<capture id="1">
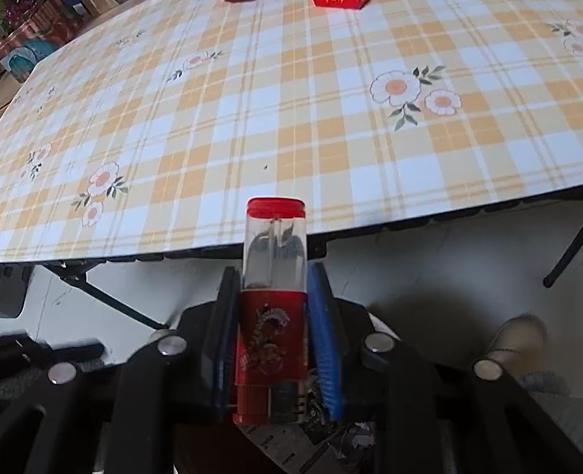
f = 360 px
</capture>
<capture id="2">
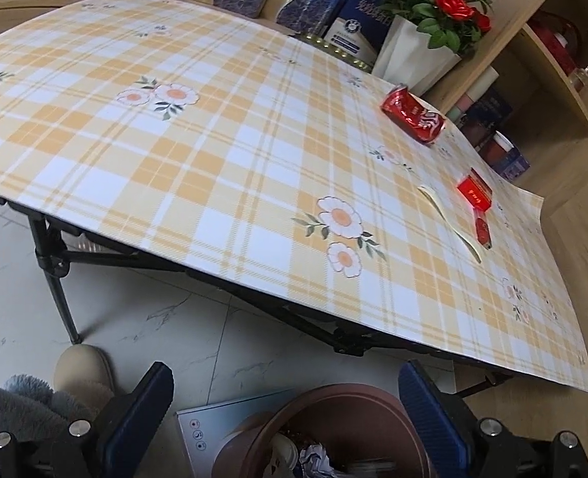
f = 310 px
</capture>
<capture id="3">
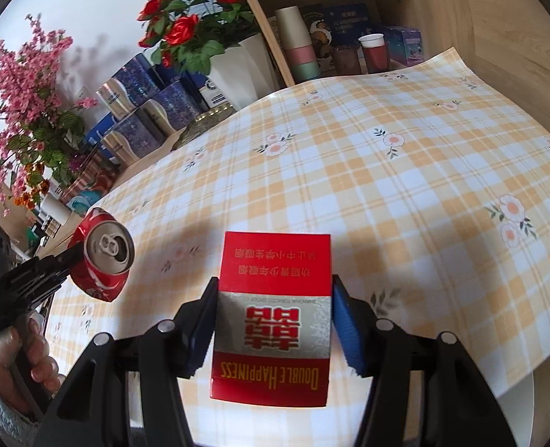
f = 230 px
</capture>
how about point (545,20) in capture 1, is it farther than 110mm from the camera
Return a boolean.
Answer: true
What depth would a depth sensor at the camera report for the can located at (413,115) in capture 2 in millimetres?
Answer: Roughly 434mm.
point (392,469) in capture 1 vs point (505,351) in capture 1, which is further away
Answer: Point (505,351) in capture 1 lies farther out.
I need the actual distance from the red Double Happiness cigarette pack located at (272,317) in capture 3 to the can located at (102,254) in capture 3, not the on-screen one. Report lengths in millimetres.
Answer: Roughly 178mm.
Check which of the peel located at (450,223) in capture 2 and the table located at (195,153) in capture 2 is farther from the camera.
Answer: The peel is deeper.
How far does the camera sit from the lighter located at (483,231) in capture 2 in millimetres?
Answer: I'd say 362mm.
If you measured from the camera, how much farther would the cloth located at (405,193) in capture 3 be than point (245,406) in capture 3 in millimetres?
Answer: The cloth located at (405,193) in capture 3 is farther by 66mm.
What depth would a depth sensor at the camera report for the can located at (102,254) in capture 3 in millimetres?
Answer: Roughly 171mm.
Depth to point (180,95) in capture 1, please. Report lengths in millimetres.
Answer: 329mm, roughly.
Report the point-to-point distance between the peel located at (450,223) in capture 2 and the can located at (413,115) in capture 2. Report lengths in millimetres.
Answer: About 206mm, straight-line.
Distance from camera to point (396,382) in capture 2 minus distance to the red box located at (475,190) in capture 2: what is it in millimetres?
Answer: by 373mm
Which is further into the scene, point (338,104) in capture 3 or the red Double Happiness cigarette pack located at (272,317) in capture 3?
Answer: I'd go with point (338,104) in capture 3.
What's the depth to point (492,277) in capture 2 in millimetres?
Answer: Approximately 316mm.
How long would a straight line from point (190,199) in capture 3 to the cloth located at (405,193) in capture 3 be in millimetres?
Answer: My estimate is 310mm.
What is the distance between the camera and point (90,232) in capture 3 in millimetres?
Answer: About 167mm from the camera.
